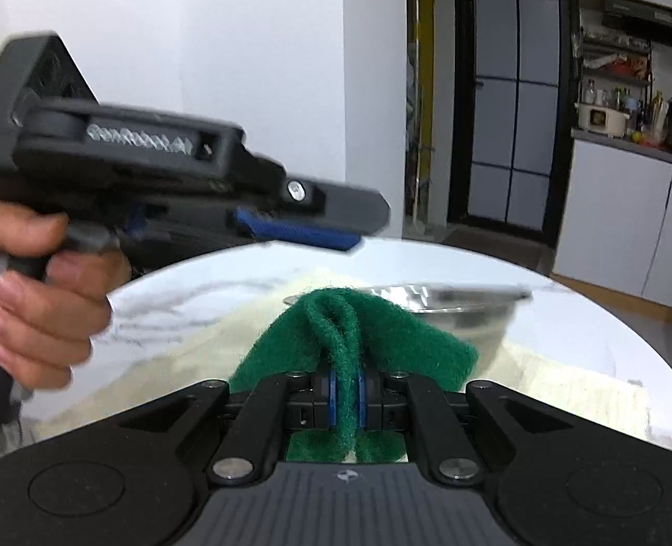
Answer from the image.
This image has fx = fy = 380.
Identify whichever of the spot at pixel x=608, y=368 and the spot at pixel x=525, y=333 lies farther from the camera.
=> The spot at pixel x=525, y=333.
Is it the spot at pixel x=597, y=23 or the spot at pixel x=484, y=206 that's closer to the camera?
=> The spot at pixel x=597, y=23.
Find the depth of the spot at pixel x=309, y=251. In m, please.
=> Approx. 0.434 meters.
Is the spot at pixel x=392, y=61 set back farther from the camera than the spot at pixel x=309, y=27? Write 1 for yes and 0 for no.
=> 1
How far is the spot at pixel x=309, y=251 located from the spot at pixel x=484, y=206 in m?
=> Approx. 2.162 meters.
